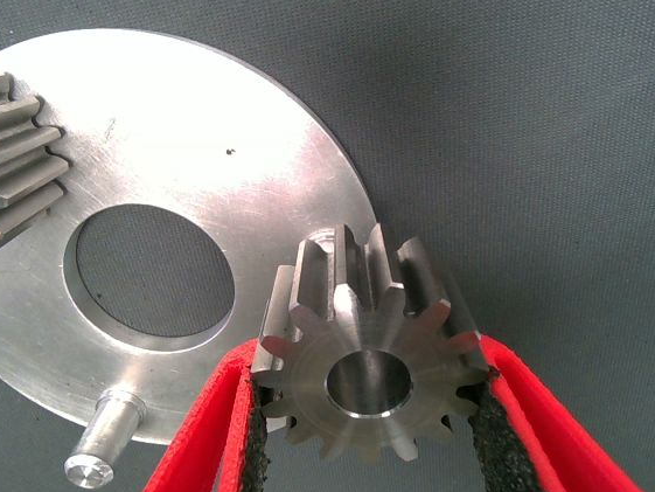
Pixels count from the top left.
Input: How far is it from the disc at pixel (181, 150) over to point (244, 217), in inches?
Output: 0.9
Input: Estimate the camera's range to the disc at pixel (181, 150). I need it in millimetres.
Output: 112
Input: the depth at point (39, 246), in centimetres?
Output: 12.3
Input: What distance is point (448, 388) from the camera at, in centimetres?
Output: 8.0
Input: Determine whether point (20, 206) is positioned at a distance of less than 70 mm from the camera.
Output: nope
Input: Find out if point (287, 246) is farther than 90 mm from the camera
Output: yep
